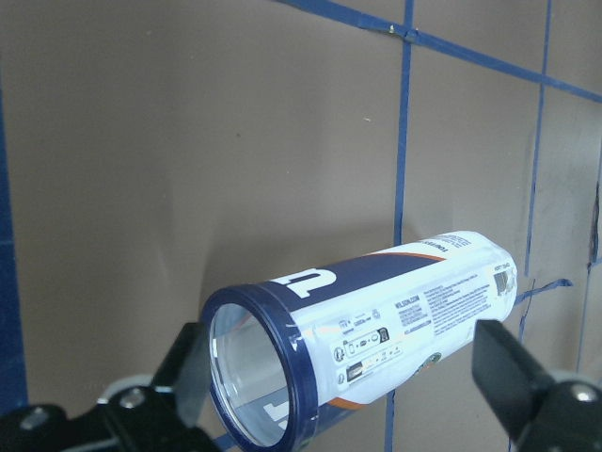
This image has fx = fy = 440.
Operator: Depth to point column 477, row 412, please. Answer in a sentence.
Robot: Point column 477, row 412 lies at roughly 440 mm from the camera.
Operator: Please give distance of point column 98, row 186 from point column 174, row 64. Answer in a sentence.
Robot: The estimated distance from point column 174, row 64 to point column 98, row 186 is 62 mm.
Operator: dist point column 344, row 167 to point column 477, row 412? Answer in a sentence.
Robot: distance from point column 344, row 167 to point column 477, row 412 is roughly 320 mm
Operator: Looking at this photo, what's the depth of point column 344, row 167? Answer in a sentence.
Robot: Point column 344, row 167 has a depth from the camera of 270 mm.
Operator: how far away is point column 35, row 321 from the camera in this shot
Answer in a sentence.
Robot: From where the picture was taken, point column 35, row 321 is about 162 mm away.
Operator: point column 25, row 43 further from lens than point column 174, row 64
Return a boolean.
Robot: False
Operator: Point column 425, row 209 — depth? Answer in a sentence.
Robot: The range from the camera to point column 425, row 209 is 338 mm.
